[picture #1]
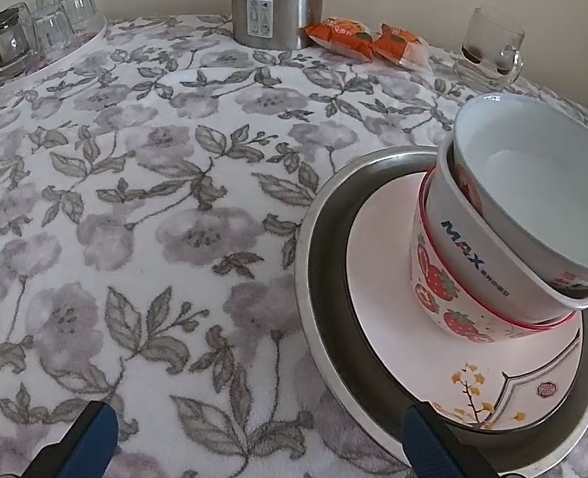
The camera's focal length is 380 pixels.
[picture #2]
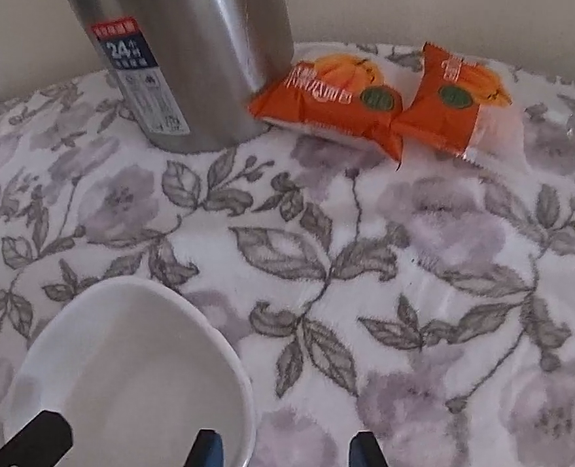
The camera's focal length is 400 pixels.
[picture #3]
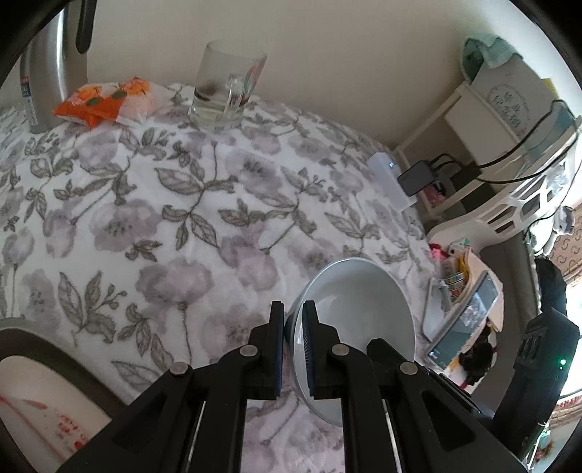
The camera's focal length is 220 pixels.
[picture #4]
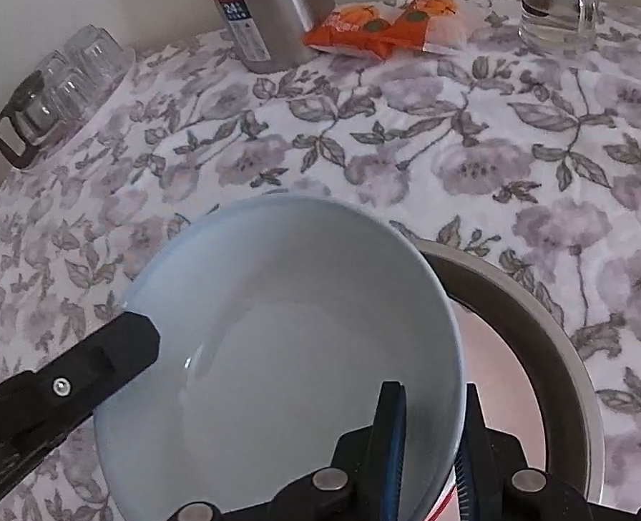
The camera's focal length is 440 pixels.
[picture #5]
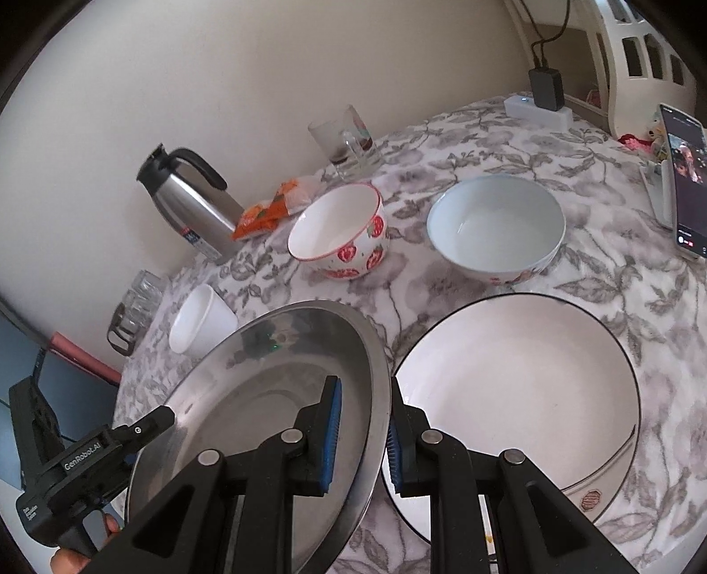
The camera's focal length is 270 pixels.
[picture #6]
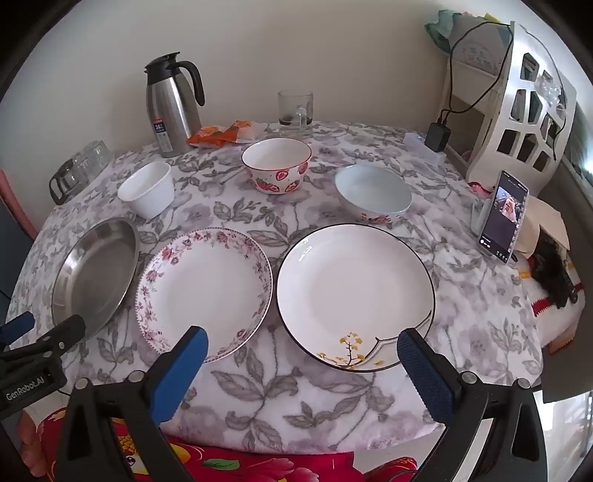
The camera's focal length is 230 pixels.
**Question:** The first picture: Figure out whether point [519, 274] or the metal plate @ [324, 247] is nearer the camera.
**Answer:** point [519, 274]

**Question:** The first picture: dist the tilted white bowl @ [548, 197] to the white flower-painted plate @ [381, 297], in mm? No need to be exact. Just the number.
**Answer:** 110

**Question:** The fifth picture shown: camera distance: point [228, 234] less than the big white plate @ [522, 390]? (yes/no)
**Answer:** No.

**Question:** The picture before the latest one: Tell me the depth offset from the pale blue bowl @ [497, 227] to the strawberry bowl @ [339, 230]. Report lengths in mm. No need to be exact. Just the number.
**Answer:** 121

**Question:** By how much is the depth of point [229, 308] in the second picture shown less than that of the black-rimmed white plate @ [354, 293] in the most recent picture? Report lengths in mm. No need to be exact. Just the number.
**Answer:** 55

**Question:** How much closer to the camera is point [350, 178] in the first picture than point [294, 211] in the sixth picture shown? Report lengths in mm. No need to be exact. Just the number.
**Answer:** 95

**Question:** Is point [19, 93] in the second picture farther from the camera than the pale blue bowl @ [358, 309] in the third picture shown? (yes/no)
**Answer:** Yes.

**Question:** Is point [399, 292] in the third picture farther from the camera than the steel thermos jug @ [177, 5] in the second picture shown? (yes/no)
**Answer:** No.

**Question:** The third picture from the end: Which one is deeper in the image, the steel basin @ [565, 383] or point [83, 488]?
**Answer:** point [83, 488]

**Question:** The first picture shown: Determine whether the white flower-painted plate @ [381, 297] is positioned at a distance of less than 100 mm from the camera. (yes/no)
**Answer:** No.

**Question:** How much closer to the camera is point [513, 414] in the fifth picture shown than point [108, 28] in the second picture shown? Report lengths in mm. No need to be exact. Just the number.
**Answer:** 42

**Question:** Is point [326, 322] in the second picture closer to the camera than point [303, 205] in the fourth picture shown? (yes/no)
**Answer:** No.

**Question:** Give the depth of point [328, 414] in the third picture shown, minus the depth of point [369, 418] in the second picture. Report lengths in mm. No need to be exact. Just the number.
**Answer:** -70

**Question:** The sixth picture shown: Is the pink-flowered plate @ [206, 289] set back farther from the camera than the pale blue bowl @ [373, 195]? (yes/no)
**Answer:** No.

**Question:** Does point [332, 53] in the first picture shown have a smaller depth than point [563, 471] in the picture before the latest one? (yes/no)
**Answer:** No.

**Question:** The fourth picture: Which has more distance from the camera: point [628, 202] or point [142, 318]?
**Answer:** point [628, 202]

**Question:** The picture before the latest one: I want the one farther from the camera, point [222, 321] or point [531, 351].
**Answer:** point [222, 321]

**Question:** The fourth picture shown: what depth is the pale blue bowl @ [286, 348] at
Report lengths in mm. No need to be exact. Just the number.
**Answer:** 154

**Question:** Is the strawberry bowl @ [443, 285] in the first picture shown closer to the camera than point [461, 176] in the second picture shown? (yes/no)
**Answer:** Yes.

